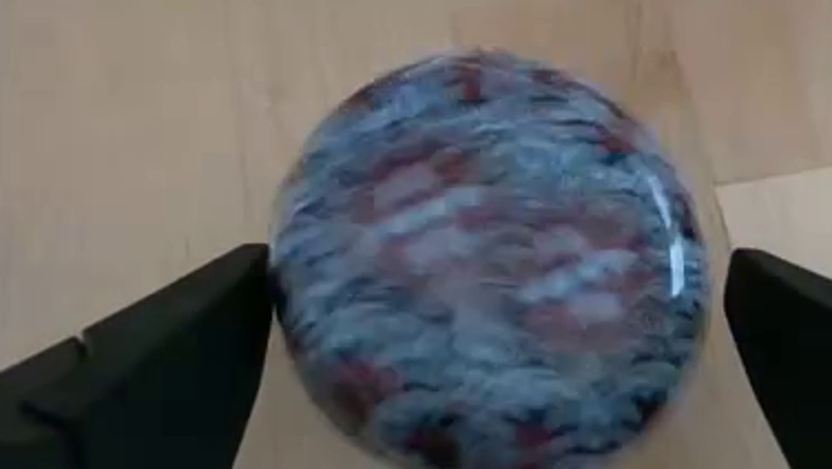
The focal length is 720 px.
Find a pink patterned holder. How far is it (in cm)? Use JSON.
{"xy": [492, 251], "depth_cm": 9.4}
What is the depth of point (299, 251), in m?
0.099
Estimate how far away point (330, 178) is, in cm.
10.1
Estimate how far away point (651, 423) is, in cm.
9.5
